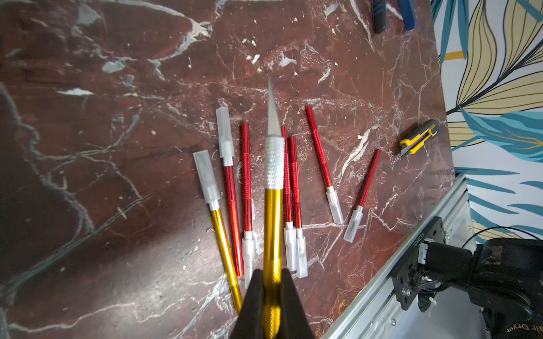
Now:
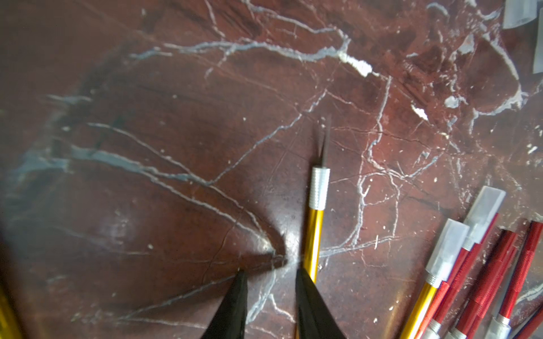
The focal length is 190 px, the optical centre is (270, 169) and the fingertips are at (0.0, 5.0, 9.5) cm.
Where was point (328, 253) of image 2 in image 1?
[61, 254]
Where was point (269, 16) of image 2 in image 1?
out of view
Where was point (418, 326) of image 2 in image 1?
[230, 244]
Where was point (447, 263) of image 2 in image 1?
[211, 186]
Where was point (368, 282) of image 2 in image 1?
[144, 246]
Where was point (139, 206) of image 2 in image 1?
out of view
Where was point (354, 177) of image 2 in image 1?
[33, 180]
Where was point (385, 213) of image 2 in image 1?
[111, 186]
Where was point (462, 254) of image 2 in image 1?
[228, 171]
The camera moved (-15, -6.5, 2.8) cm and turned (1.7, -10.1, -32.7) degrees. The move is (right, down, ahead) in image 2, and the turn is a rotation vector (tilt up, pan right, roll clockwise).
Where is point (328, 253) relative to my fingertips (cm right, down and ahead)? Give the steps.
Same point in image 1: (61, 254)
Lens distortion: small
With the camera's turn undone = (61, 254) rotated by (-1.7, 10.1, 32.7) degrees = (111, 147)
Parallax in x = 111 - 328 = -217 px
Pixels from centre = 111 - 270 = -159 px
Depth = (focal length * move right - pixels from centre * move ahead) / parallax = (190 * (-15) - (-159) * 2.8) / (-217) = (-2850 - (-445.2)) / (-217) = -2404.8 / (-217) = 11.1 cm
Right of the camera ~ 3.4 cm
Down from the camera ~ 4.7 cm
From the fingertips = (right, down, depth) - fingertips = (3.4, 4.7, 11.1) - (0.0, 5.0, 9.5) = (3.4, -0.3, 1.6) cm
If I closed now, would that point be between the fingertips? no
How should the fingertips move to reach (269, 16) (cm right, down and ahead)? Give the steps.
Same point in image 1: out of view, so can't triangulate
Depth by eye ~ 7.8 cm
Right of the camera ~ 0.0 cm
Down from the camera ~ -5.9 cm
From the fingertips = (right, down, depth) - fingertips = (0.0, -5.9, 7.8) - (0.0, 5.0, 9.5) = (0.0, -10.9, -1.7) cm
If I closed now, would that point be between the fingertips? no
